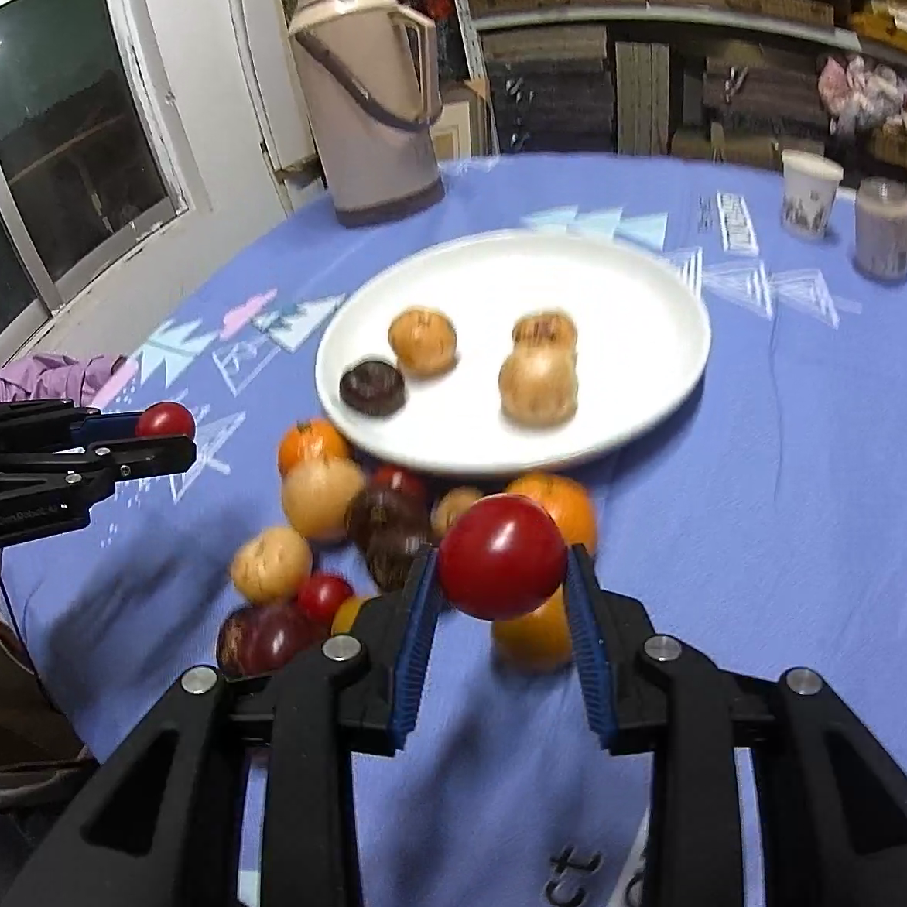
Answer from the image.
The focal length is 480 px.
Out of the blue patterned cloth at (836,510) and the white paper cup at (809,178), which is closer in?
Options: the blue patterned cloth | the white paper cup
the blue patterned cloth
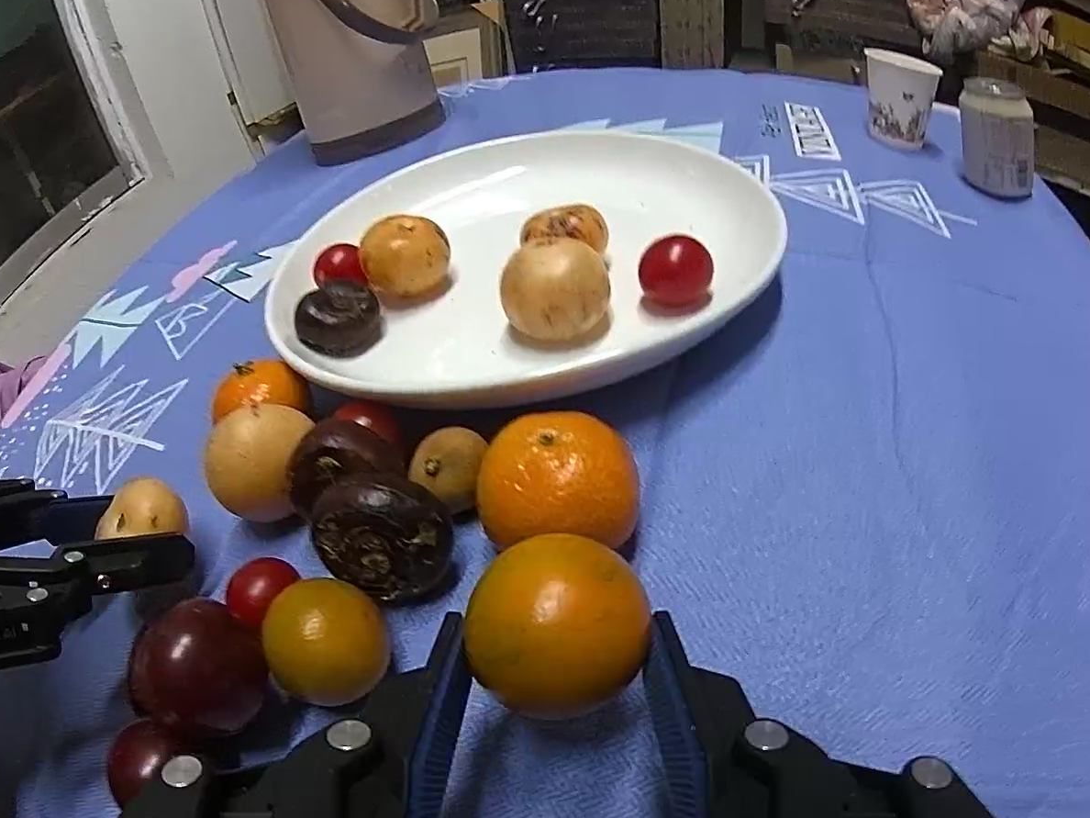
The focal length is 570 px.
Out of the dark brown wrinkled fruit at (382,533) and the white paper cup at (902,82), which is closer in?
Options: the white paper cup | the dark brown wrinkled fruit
the dark brown wrinkled fruit
